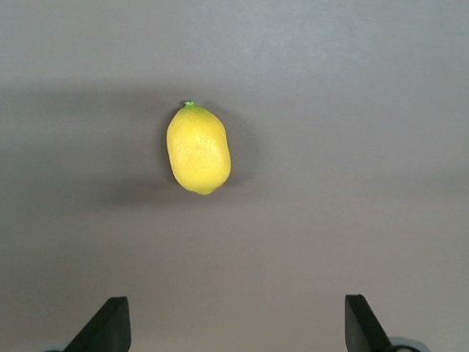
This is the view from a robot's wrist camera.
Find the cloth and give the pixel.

Not in view.

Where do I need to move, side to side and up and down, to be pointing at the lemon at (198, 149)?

4.6 cm left, 5.6 cm up.

